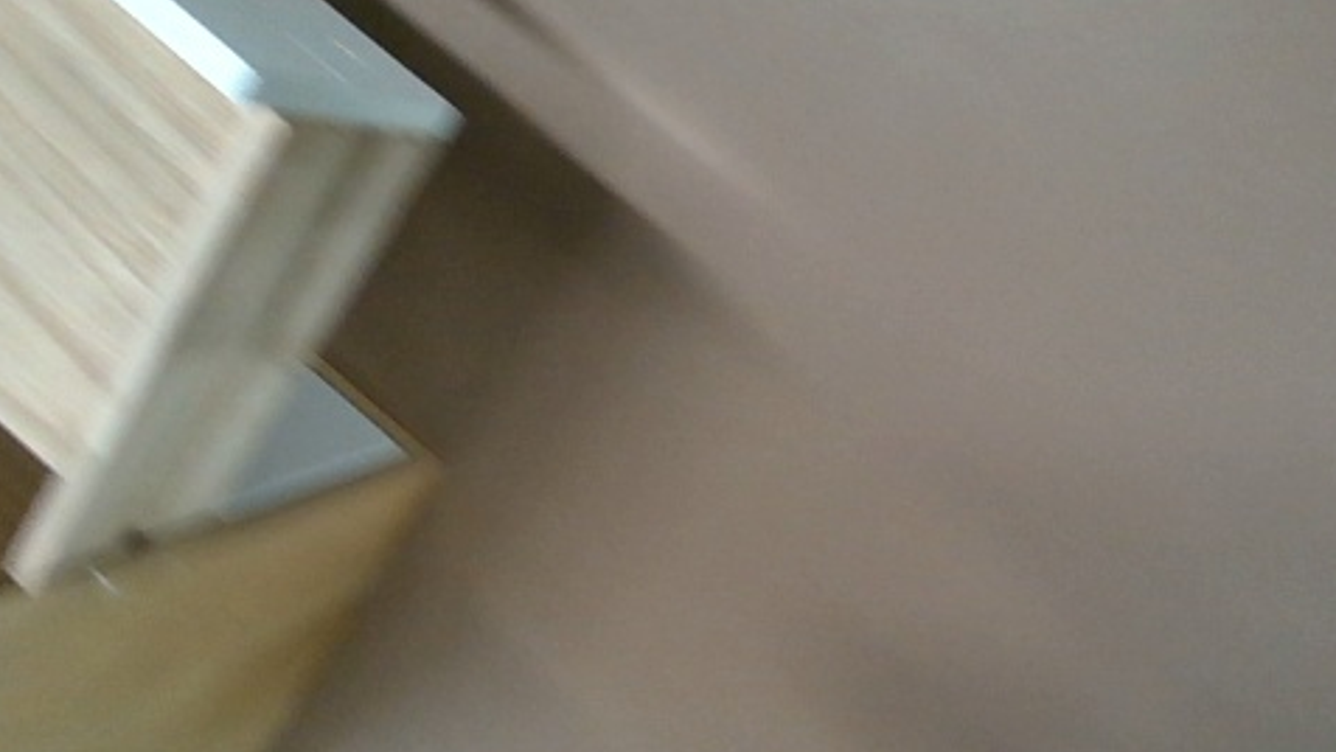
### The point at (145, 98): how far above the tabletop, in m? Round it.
Its height is 0.17 m.

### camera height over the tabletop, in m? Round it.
It's 0.37 m up.

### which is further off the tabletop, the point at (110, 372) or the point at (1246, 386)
The point at (110, 372) is higher.

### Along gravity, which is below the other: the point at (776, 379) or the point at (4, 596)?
It's the point at (776, 379).

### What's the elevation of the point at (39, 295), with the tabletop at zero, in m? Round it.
It's 0.17 m up.

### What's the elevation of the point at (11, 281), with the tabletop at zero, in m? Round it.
Its height is 0.17 m.

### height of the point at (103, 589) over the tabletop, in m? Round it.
It's 0.16 m up.

